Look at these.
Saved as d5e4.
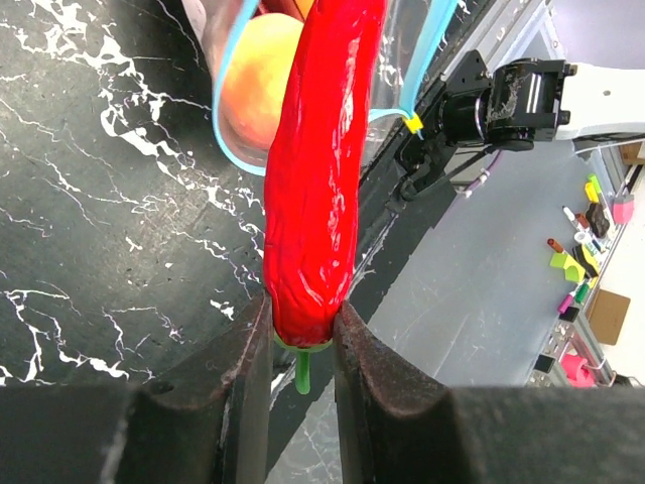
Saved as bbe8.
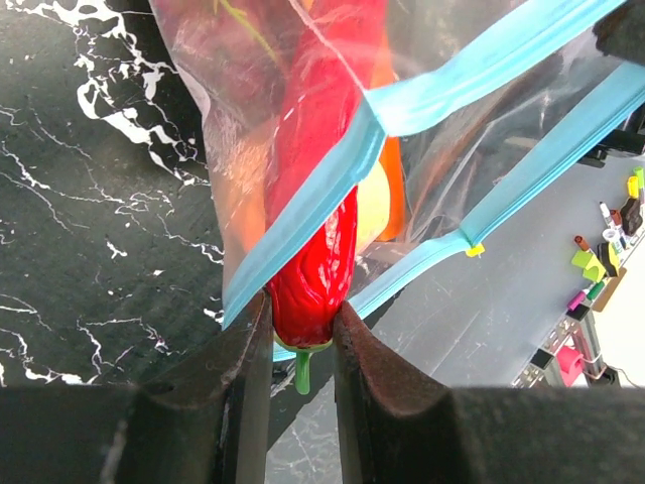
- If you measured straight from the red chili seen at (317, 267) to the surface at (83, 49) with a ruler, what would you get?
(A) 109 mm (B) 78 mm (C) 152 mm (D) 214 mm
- (D)
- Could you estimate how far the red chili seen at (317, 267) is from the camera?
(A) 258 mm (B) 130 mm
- (B)
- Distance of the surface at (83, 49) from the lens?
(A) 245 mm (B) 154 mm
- (A)
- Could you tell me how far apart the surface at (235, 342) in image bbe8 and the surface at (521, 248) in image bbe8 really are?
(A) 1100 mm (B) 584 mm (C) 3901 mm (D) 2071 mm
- (B)
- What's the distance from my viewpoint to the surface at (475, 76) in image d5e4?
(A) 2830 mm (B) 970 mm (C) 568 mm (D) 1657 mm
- (C)
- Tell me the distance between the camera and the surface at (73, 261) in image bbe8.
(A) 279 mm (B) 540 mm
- (A)
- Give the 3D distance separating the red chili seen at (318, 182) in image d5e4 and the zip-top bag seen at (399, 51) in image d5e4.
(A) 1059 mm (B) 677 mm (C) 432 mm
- (C)
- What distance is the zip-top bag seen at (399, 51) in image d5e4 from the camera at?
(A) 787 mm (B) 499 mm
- (B)
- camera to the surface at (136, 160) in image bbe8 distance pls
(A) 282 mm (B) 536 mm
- (A)
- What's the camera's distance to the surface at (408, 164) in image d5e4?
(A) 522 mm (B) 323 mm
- (A)
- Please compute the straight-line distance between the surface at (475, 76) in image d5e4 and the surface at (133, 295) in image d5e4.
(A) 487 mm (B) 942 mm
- (A)
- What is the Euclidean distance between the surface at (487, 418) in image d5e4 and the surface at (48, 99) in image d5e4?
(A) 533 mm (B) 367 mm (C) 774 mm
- (B)
